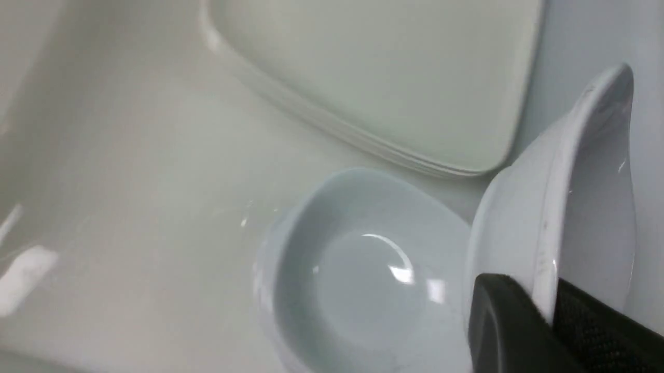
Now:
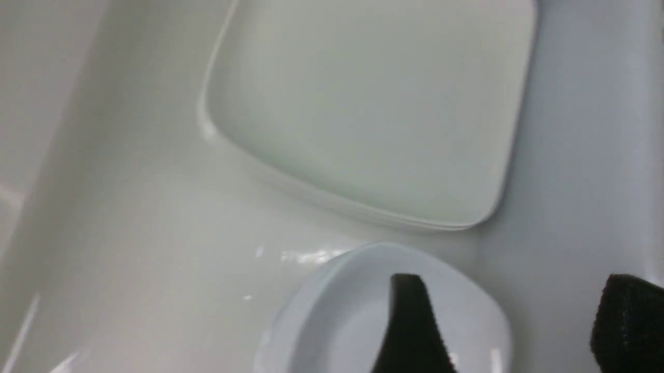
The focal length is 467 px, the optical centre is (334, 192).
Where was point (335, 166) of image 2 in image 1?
[349, 93]
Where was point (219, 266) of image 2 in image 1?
[215, 176]
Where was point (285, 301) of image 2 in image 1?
[276, 223]
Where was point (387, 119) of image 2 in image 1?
[408, 57]
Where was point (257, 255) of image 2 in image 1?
[255, 172]
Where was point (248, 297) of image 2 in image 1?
[240, 212]
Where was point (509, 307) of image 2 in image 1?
hidden
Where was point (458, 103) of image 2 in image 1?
[483, 54]
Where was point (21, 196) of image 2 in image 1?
[25, 68]
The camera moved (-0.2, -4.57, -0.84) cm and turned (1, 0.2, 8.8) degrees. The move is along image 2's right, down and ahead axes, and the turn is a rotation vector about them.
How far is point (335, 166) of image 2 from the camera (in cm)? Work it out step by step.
Match in image 1: (349, 93)
Lens distortion: small
With the camera's turn undone = (349, 93) rotated by (-1, -0.2, -8.8) degrees = (333, 100)
Disparity in y = 100 - 166 = -66 px
Pixels from centre = 100 - 192 = -92 px
Depth = (focal length * move down - pixels from centre * move ahead) / disparity = (467 * (-4.57) - (-92) * (-0.84)) / (-66) = (-2134.19 - 77.28) / (-66) = -2211.47 / (-66) = 33.5 cm
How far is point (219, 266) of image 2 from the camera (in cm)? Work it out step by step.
Match in image 1: (215, 176)
Lens distortion: small
With the camera's turn undone = (215, 176) rotated by (-1, -0.2, -8.8) degrees = (213, 203)
Disparity in y = 203 - 266 = -63 px
Pixels from centre = 203 - 192 = 11 px
Depth = (focal length * move down - pixels from centre * move ahead) / disparity = (467 * (-4.57) - 11 * (-0.84)) / (-63) = (-2134.19 - (-9.24)) / (-63) = -2124.95 / (-63) = 33.7 cm
